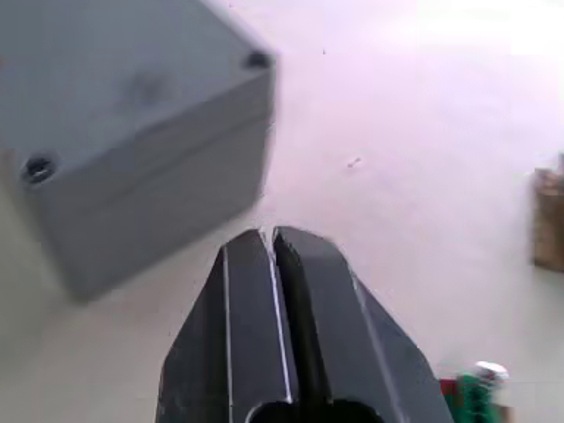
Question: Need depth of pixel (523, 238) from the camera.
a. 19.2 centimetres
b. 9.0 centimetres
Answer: a.

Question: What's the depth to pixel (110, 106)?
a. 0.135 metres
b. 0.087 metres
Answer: a.

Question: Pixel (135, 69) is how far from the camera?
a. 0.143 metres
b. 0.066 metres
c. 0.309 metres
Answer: a.

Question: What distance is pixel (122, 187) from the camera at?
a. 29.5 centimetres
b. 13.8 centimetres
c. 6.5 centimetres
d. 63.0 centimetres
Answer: b.

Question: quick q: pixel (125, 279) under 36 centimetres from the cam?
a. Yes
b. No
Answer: a.

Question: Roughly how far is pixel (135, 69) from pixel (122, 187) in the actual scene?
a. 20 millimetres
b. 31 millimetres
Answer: b.

